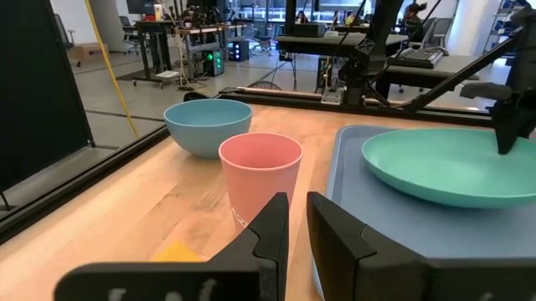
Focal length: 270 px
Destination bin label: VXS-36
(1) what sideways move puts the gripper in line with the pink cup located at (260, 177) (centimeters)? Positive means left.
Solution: 1.9
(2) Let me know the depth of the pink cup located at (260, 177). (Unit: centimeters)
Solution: 23.6
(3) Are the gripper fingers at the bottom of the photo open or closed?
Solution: Slightly open
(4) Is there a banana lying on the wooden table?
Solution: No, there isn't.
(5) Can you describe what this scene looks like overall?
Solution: A light wooden tabletop holds some simple tableware, including a blue bowl, a pink cup and a green oval dish over a grey-blue tray. Black gripper fingers reach in from the bottom edge, and another dark gripper-like part touches the dish at the right. Behind the table is a room with desks, chairs and computer equipment.
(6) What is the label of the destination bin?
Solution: The destination bin is labelled VXS-36.
